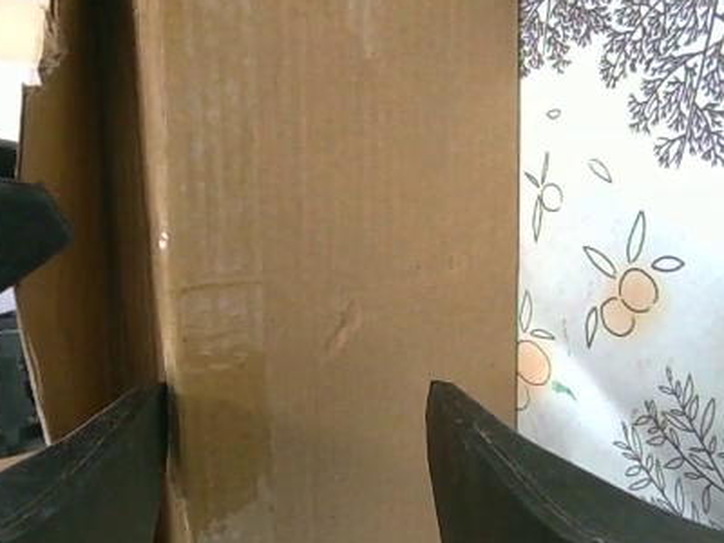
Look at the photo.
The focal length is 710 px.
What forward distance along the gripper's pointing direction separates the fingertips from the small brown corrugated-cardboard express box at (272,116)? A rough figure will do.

4cm or so.

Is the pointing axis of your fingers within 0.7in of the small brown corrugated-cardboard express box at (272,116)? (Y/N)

N

